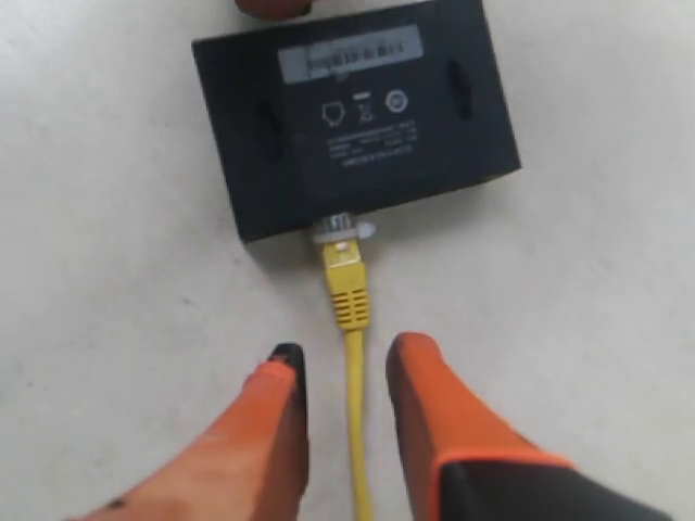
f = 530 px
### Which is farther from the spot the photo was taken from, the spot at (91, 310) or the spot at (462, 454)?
spot at (91, 310)

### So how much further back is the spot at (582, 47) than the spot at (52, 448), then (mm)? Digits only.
38

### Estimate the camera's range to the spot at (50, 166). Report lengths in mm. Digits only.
153

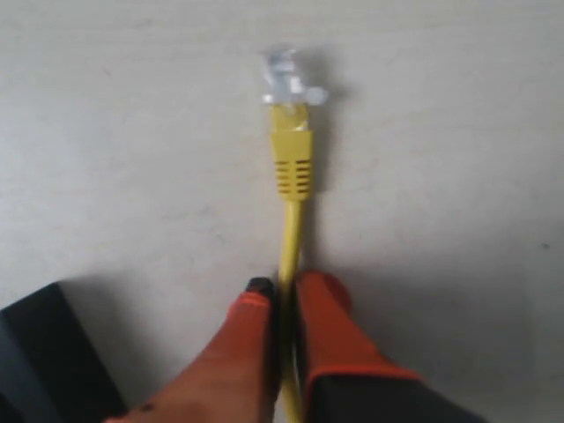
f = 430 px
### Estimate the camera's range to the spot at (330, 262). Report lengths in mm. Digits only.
126

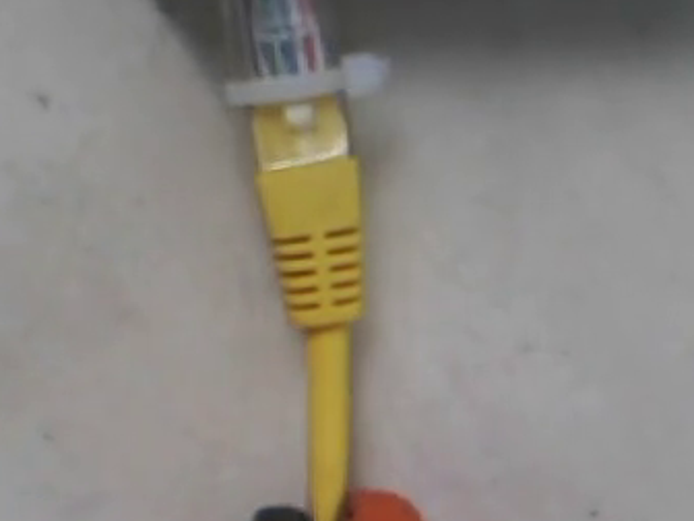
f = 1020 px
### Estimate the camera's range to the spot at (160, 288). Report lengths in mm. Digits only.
126

